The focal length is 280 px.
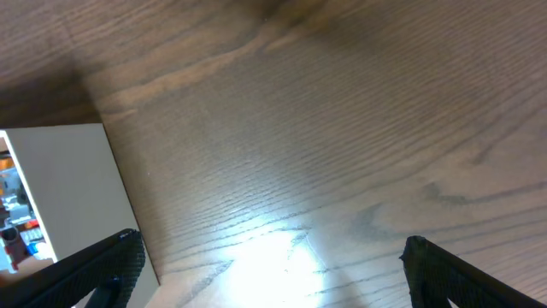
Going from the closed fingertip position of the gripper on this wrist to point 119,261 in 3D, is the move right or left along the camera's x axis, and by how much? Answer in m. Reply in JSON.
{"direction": "left", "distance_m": 0.046}

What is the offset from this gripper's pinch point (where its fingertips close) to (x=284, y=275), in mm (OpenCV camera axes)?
(14, 94, 197)

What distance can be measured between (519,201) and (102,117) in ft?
1.382

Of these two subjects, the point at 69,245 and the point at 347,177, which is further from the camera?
the point at 347,177

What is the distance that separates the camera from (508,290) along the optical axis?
0.061 meters

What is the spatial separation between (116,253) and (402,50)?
273mm

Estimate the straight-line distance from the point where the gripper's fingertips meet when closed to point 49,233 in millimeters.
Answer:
182

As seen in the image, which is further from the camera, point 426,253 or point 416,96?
point 416,96

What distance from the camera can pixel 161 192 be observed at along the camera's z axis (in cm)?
28.6

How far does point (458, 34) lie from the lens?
252mm

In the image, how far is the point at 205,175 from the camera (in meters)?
0.281

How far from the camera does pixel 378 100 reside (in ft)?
0.864

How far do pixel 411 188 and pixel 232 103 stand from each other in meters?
0.195

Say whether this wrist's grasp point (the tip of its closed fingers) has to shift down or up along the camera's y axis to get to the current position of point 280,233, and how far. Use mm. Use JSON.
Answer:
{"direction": "down", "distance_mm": 48}

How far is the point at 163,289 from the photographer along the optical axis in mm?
301

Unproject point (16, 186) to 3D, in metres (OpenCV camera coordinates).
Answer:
(-0.198, 0.027, 0.214)

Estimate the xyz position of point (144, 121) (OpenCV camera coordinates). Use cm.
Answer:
(-12.6, -3.2, 27.7)

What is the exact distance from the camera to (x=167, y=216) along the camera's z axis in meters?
0.289

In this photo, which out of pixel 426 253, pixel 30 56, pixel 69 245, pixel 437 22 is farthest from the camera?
pixel 30 56

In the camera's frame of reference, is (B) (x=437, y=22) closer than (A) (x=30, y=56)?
Yes

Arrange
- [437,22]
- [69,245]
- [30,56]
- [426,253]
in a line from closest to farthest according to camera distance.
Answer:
[426,253]
[69,245]
[437,22]
[30,56]

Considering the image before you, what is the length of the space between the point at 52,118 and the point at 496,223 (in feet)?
1.508

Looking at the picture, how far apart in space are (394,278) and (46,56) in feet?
1.369

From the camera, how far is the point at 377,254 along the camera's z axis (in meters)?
0.284

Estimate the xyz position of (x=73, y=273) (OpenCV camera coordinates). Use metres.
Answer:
(-0.049, 0.030, 0.068)

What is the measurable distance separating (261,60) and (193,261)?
21.8 centimetres

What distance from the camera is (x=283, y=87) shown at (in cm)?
26.6
